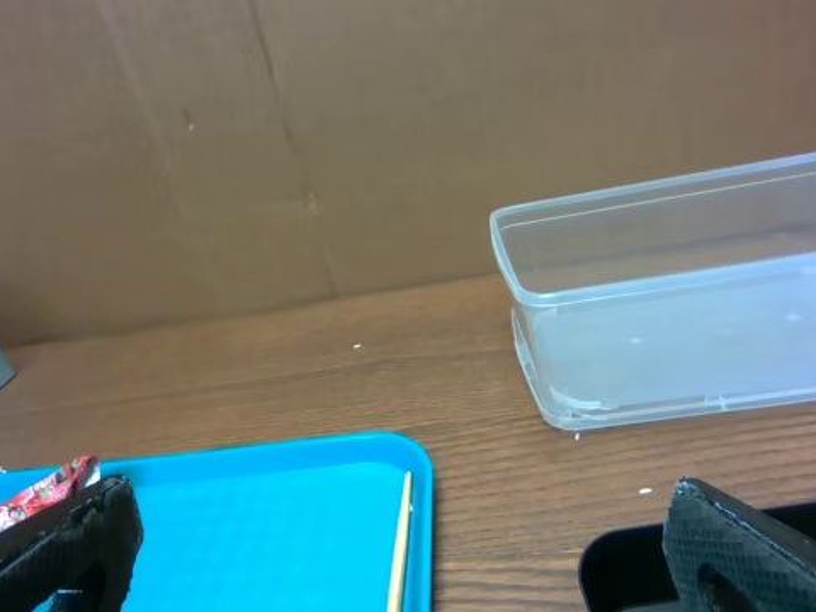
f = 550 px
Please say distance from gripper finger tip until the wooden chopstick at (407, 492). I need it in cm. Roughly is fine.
26
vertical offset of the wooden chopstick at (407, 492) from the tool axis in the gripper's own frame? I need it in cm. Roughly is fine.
down 18
